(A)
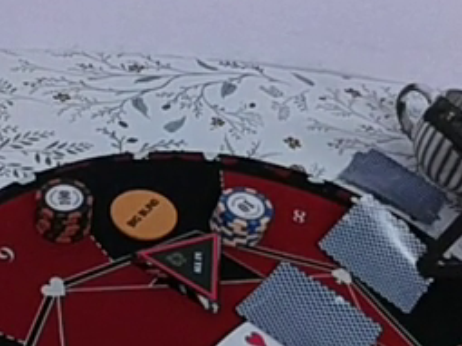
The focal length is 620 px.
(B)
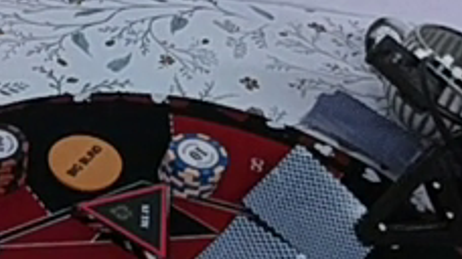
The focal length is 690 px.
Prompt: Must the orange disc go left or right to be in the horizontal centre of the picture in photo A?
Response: Right.

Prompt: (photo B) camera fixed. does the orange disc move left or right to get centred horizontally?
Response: Right.

